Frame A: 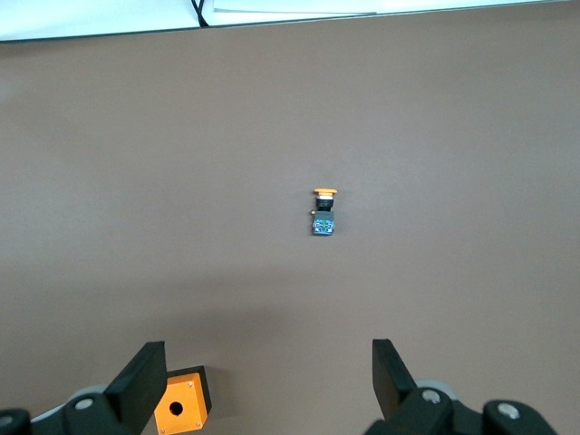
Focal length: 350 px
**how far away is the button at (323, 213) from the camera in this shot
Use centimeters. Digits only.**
58.4

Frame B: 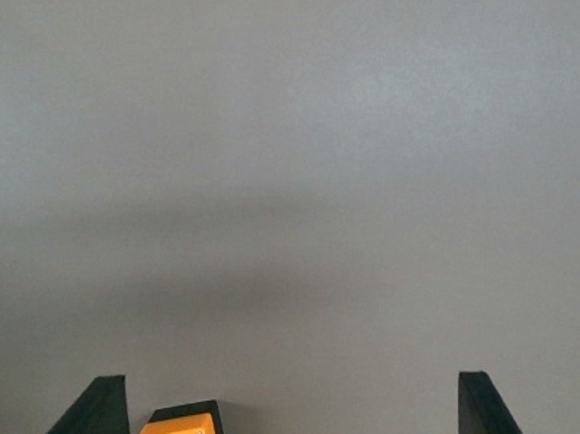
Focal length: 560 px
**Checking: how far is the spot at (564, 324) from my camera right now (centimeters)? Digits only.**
60.1

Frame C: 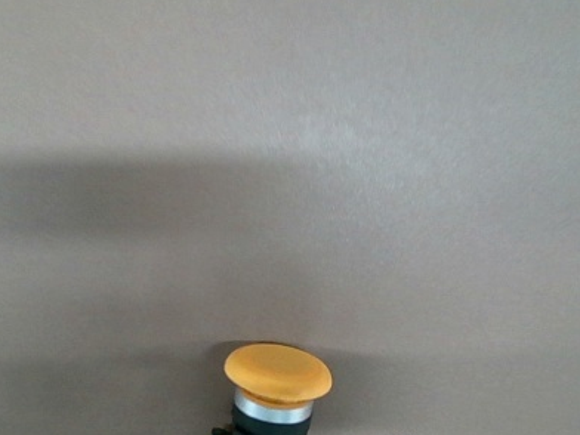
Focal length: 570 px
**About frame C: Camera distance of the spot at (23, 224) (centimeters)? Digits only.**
20.5

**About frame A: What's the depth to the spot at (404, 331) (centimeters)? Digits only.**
60.9

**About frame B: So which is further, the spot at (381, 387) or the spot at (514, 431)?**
spot at (381, 387)

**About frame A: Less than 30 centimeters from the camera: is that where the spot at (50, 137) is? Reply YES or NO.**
NO

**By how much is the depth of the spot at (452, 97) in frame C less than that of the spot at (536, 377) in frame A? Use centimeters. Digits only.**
38.8

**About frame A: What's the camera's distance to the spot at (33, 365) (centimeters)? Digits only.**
62.0

